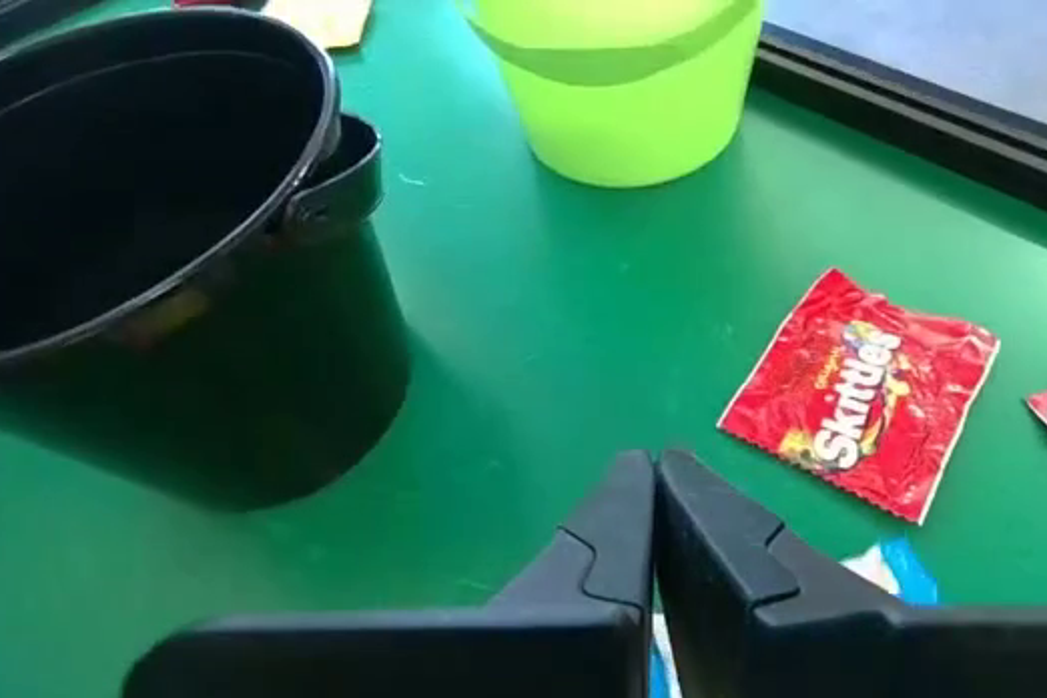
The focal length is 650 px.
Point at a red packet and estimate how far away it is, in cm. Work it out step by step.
Location: (853, 400)
Edges: (768, 345), (959, 430)
Size in the image = sqrt((959 - 768)^2 + (430 - 345)^2) = 209 px
Actual size ≈ 7.1 cm
Depth = focal length * actual size / size in the image = 650 * 7.1 / 209 = 22.1 cm
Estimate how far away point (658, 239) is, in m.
0.289
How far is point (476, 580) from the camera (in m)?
0.212
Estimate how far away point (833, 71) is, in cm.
32.0
